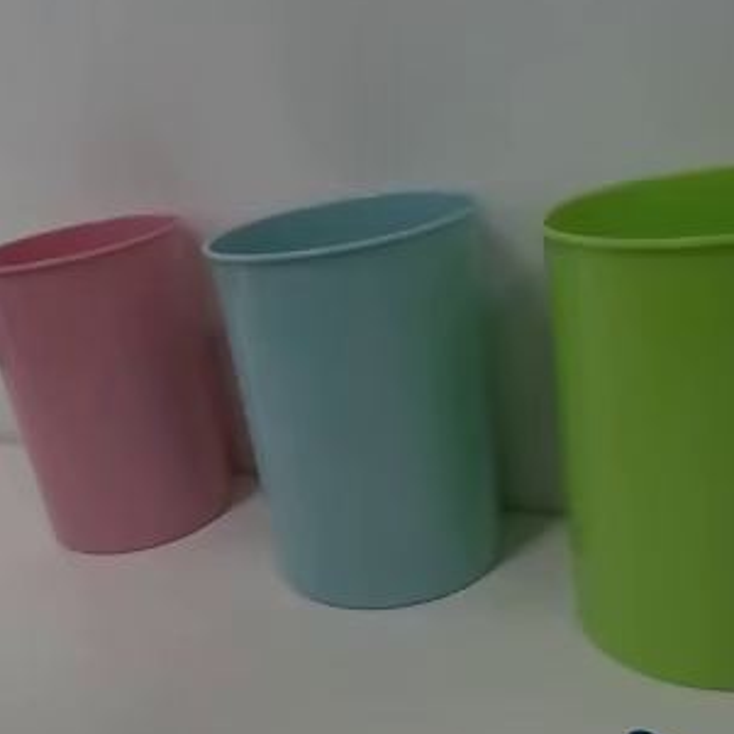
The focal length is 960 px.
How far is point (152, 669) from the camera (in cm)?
57.4
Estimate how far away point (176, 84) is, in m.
0.69
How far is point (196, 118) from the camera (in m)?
0.69
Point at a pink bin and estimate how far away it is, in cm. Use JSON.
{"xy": [110, 364], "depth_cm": 66.4}
